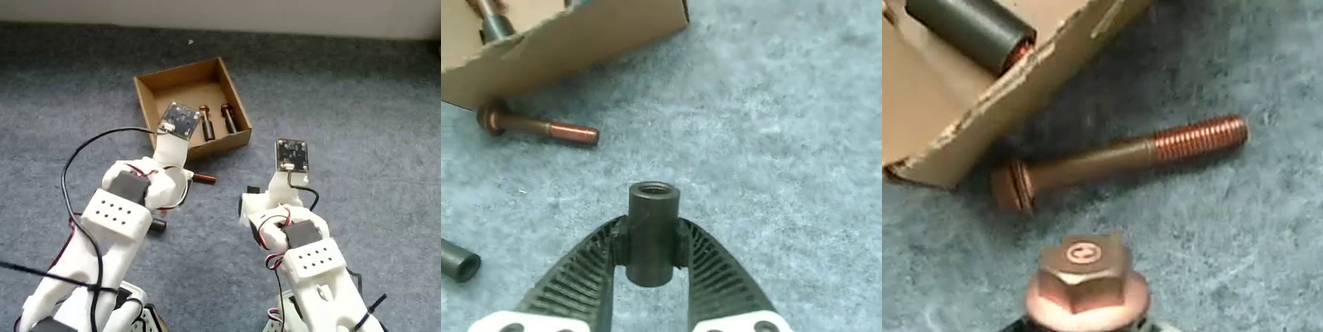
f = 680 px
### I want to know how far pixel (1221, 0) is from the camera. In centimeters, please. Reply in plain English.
The distance between the lens and pixel (1221, 0) is 20.7 centimeters.

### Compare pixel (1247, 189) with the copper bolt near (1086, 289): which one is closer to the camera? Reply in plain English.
Of the two, pixel (1247, 189) and the copper bolt near (1086, 289), the one nearest the camera is the copper bolt near (1086, 289).

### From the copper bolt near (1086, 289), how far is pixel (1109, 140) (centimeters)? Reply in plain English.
The Euclidean distance from the copper bolt near (1086, 289) to pixel (1109, 140) measures 9.7 centimeters.

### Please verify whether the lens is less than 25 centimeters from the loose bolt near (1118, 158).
Yes.

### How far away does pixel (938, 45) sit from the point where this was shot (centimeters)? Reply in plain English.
In camera coordinates, pixel (938, 45) has a depth of 20.8 centimeters.

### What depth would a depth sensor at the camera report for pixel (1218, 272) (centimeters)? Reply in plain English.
Seen from the camera, pixel (1218, 272) lies at a depth of 19.9 centimeters.

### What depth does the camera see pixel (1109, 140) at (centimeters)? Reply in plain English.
The distance from the camera to pixel (1109, 140) is 20.5 centimeters.

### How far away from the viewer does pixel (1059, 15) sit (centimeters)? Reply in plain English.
Seen from the camera, pixel (1059, 15) lies at a depth of 20.8 centimeters.

